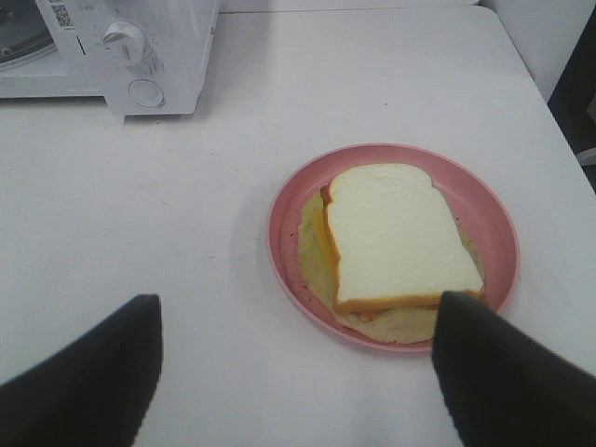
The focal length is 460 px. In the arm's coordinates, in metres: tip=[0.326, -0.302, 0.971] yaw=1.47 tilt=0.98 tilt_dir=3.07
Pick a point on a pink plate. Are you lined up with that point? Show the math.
Pink plate: pixel (288, 250)
Spot straight below the gripper: below the image
Offset right in the image ≈ -0.010 m
Offset up in the image ≈ 0.161 m
Image right, in the arm's axes = (cos(yaw), sin(yaw)) = (cos(1.47), sin(1.47)) = (0.101, 0.995)
Image up, in the arm's axes = (-sin(yaw), cos(yaw)) = (-0.995, 0.101)
Move = offset right × image right + offset up × image up = -0.010 × (0.101, 0.995) + 0.161 × (-0.995, 0.101) = (-0.161, 0.006) m
New position = tip + move = (0.326, -0.302) + (-0.161, 0.006) = (0.165, -0.296) m
Distance to move = √((-0.161)² + 0.006²) = 0.161 m
Lined up (within 0.02 m)? 0.161 ≥ 0.02, so no
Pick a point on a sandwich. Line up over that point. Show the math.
Sandwich: pixel (396, 237)
Spot straight below the gripper: below the image
Offset right in the image ≈ 0.075 m
Offset up in the image ≈ 0.143 m
Image right, in the arm's axes = (cos(yaw), sin(yaw)) = (cos(1.47), sin(1.47)) = (0.101, 0.995)
Image up, in the arm's axes = (-sin(yaw), cos(yaw)) = (-0.995, 0.101)
Move = offset right × image right + offset up × image up = 0.075 × (0.101, 0.995) + 0.143 × (-0.995, 0.101) = (-0.135, 0.089) m
New position = tip + move = (0.326, -0.302) + (-0.135, 0.089) = (0.191, -0.213) m
Distance to move = √((-0.135)² + 0.089²) = 0.162 m
Lined up before moving (within 0.02 m)? 0.162 ≥ 0.02, so no
